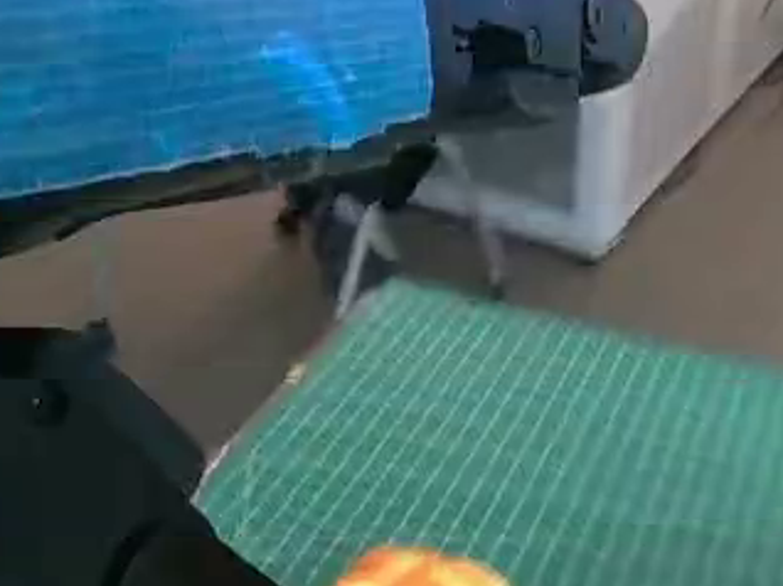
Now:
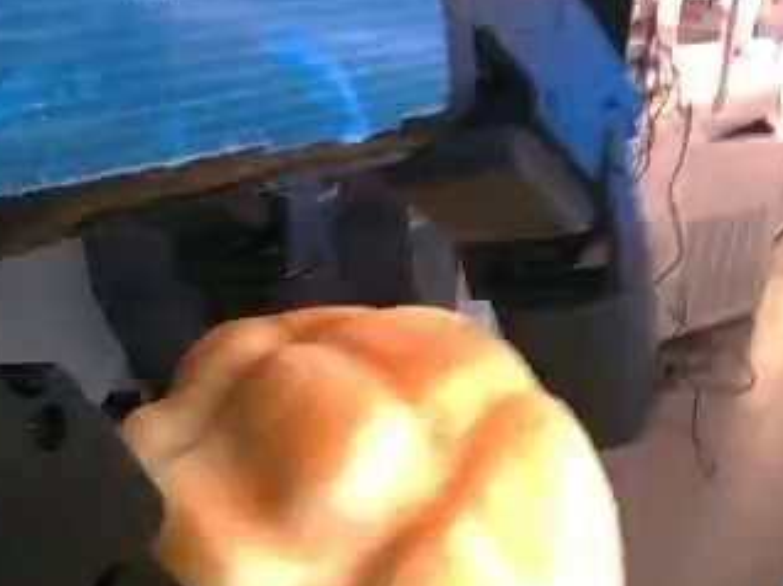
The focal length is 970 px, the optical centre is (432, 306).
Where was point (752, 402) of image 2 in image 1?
out of view
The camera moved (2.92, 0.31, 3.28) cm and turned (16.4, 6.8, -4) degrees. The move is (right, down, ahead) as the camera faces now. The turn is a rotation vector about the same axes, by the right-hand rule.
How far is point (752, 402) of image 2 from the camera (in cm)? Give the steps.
Same point in image 1: out of view, so can't triangulate
Depth ≈ 263.1 cm
